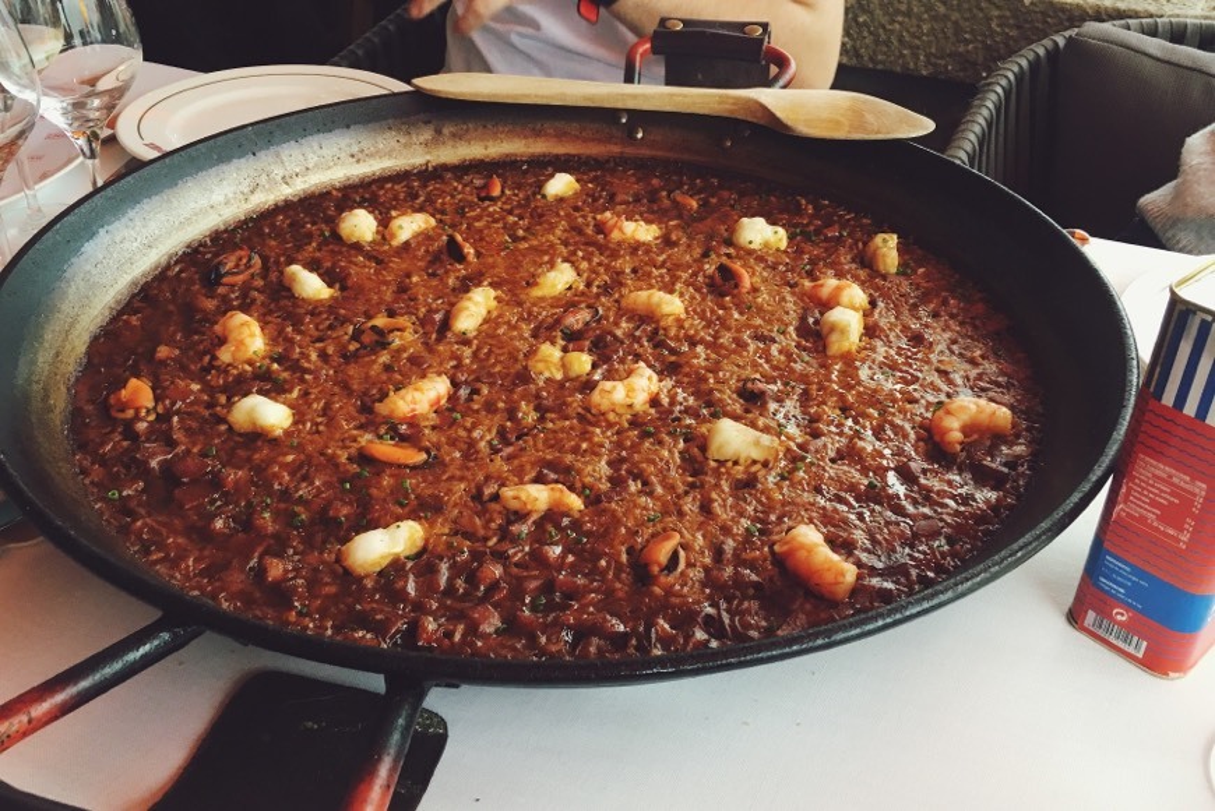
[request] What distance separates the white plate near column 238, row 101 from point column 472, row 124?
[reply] 181 millimetres
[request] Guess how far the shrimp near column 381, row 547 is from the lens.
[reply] 707 millimetres
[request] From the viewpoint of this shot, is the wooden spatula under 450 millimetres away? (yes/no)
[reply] no
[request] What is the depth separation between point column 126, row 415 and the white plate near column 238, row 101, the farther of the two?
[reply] 272 millimetres
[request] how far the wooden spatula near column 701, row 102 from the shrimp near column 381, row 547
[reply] 367 millimetres
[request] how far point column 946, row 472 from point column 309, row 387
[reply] 323 millimetres
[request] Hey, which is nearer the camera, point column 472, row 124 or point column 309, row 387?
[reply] point column 309, row 387
